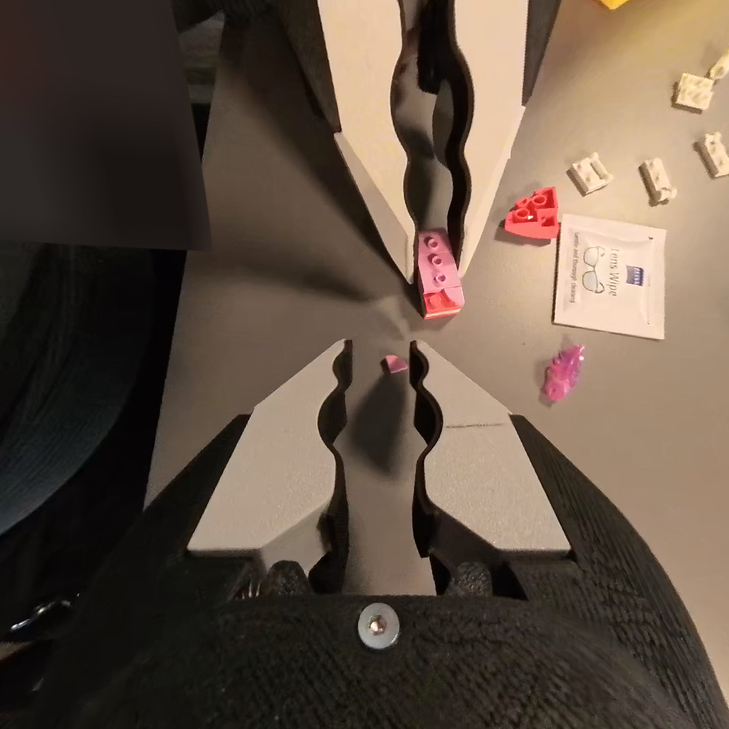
Quick one: depth of the spot at pixel (507, 146)? In cm, please. Tell me briefly.
13.5cm.
What's the depth to the spot at pixel (547, 590)? In cm, please. Answer in a sentence.
I'd estimate 5.5cm.
Is the spot at pixel (2, 583) more in the foreground than the spot at pixel (611, 531)?
no
the spot at pixel (564, 150) further than 40cm from cam
no
Give me the depth of the spot at pixel (670, 346). In cm, please. Tell me briefly.
Approximately 15.7cm.
At what distance from the camera does the spot at pixel (584, 70) appear? In cm, please. Answer in a sentence.
The spot at pixel (584, 70) sits about 19.4cm away.
